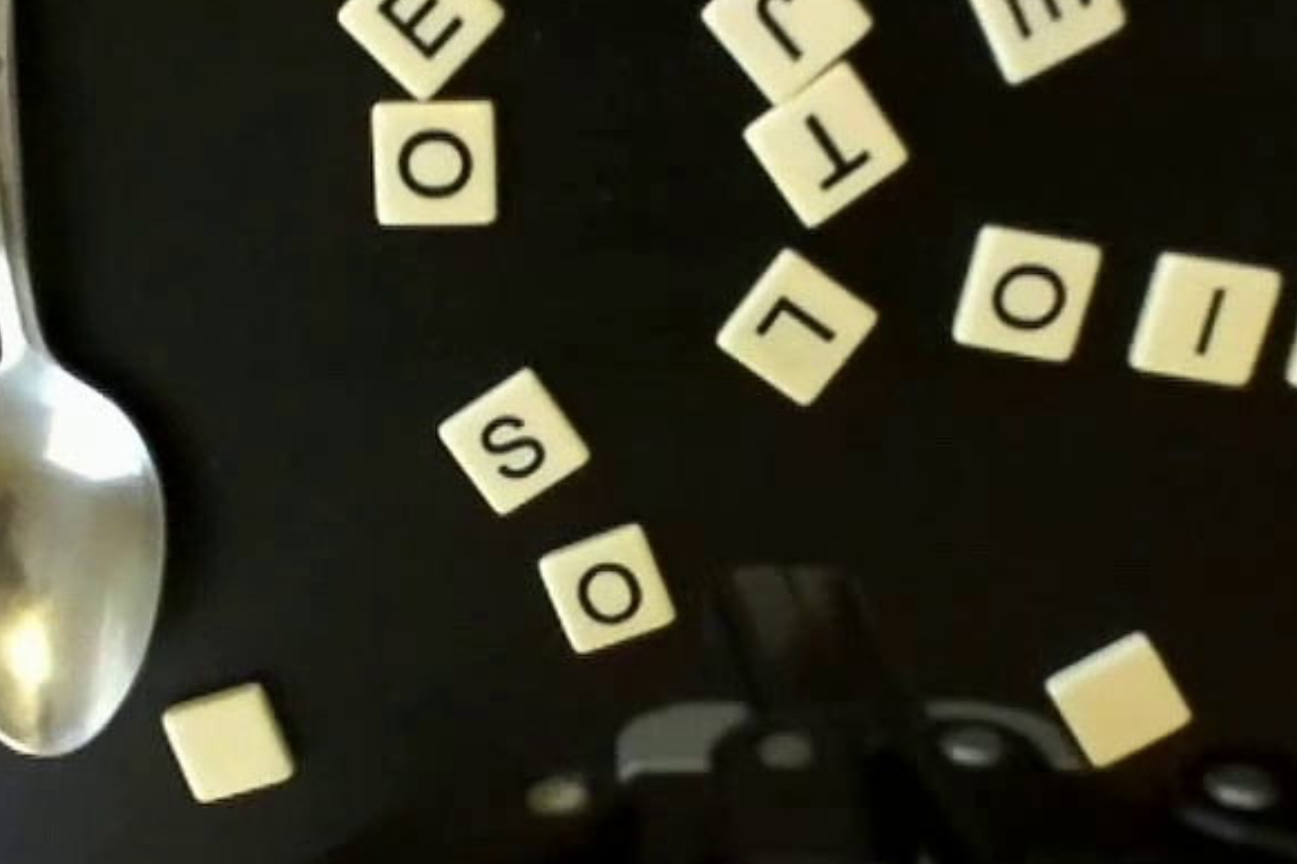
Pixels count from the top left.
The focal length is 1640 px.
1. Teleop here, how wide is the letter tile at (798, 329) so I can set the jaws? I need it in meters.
0.020m, roughly.
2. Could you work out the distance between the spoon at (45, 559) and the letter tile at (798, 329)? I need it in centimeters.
approx 12.9cm
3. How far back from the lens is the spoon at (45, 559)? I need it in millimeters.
The camera is 270mm from the spoon at (45, 559).
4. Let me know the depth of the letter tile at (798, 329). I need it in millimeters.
The letter tile at (798, 329) sits about 264mm away.
